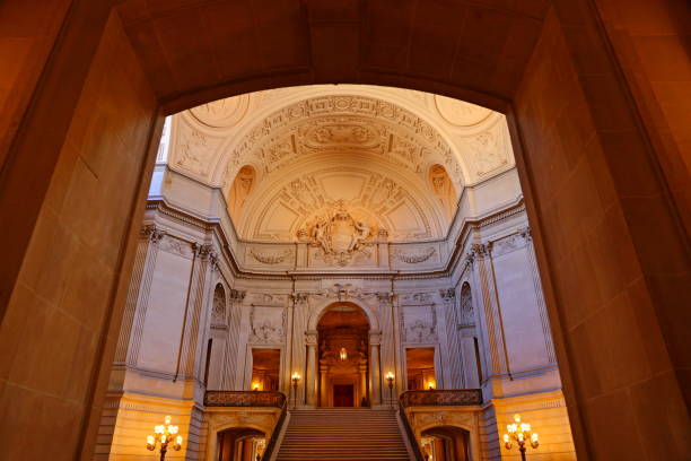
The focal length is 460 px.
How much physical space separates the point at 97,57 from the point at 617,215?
4112mm

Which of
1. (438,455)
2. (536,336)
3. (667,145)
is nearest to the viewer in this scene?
(667,145)

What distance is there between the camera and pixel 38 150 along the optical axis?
3223 mm

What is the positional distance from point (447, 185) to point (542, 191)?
1920 cm

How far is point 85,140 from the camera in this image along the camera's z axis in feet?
11.7

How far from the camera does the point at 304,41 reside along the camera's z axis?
492cm

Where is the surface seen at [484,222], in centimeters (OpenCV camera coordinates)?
(561, -34, 1855)

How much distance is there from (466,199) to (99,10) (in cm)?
1720

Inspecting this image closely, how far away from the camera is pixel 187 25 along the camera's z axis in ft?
14.7

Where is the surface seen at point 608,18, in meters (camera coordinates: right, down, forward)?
(2.17, -1.75, 3.80)

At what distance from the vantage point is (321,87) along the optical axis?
798 inches

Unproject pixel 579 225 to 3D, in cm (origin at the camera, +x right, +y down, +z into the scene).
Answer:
(183, -4, 360)

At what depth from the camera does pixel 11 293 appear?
2730 millimetres

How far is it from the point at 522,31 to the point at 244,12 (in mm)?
2667

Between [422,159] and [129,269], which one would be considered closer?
[129,269]

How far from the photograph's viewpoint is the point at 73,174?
3416mm

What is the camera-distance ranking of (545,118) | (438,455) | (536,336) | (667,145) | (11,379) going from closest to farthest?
(11,379) < (667,145) < (545,118) < (536,336) < (438,455)

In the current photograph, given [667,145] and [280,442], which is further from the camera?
[280,442]

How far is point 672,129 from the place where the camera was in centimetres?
341

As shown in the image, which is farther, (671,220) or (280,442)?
(280,442)

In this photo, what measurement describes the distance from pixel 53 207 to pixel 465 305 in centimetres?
2010

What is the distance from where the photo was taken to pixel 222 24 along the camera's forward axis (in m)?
4.59

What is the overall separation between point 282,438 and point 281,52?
14667mm
